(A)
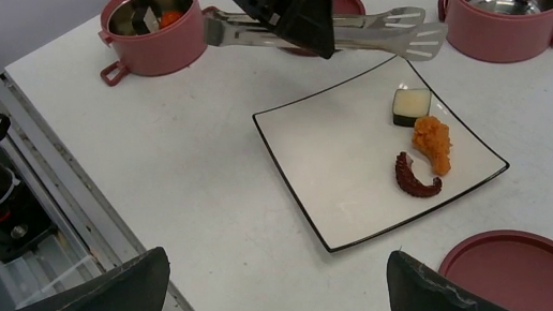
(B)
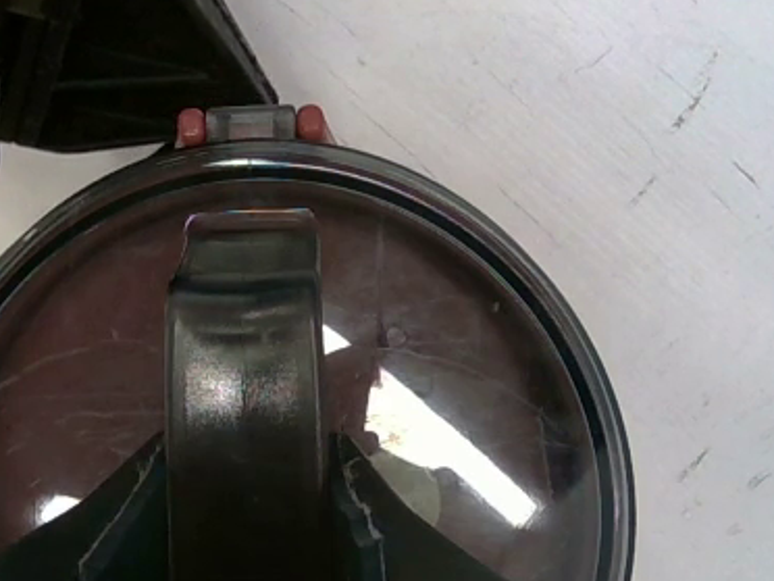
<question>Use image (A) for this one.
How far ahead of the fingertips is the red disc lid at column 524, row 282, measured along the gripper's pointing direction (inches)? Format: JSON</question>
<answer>{"result_in": 4.6}</answer>
